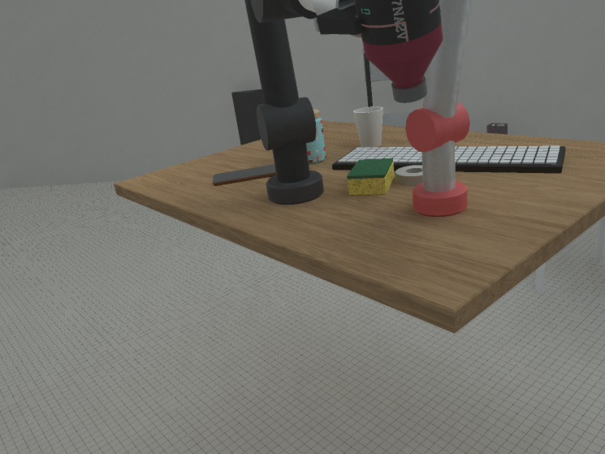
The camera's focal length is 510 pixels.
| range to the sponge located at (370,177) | 0.89 m |
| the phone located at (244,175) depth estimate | 1.11 m |
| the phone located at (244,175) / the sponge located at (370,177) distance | 0.33 m |
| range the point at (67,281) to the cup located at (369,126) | 1.95 m |
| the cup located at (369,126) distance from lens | 1.20 m |
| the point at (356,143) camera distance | 1.28 m |
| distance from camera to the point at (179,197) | 1.05 m |
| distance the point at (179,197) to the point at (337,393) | 0.82 m |
